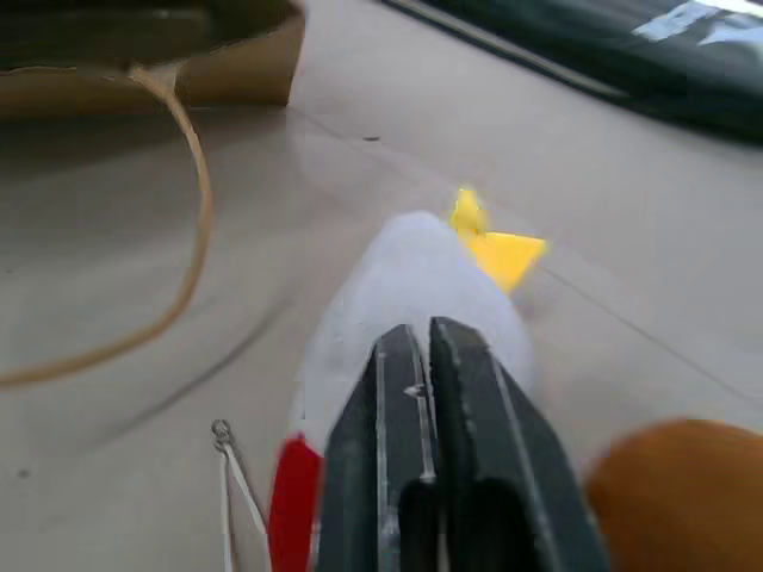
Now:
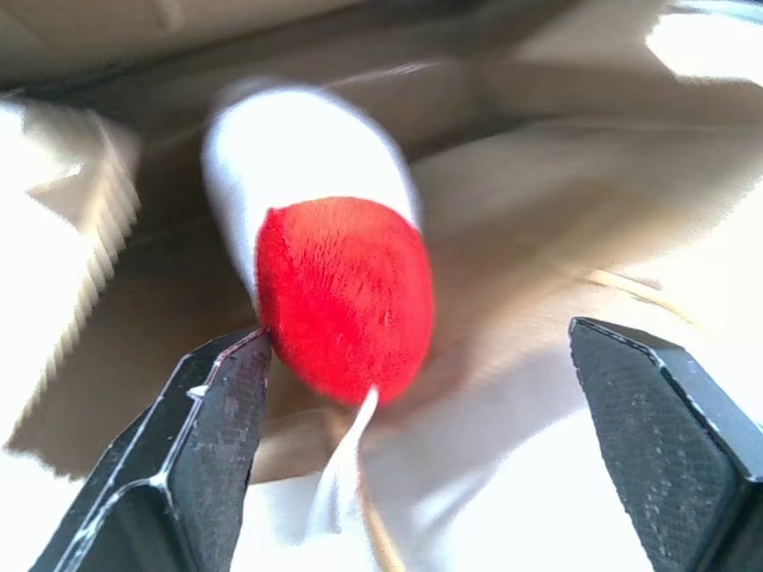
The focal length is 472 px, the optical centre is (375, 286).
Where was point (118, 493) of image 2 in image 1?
on the gripper
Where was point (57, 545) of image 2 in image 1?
on the gripper
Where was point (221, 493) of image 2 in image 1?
on the gripper
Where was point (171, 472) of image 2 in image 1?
on the gripper
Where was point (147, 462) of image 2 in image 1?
on the gripper
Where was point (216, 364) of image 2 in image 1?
on the gripper
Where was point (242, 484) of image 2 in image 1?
on the gripper
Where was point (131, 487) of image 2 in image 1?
on the gripper
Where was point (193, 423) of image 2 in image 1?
on the gripper
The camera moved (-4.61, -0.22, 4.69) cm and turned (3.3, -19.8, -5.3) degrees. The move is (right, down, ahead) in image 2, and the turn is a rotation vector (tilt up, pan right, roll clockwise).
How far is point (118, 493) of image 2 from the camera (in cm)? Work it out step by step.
In image 1: it moves with the camera, so can't triangulate
Depth by eye: about 5.6 cm
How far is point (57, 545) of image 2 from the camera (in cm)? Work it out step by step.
In image 1: it moves with the camera, so can't triangulate
Depth by eye: about 5.3 cm
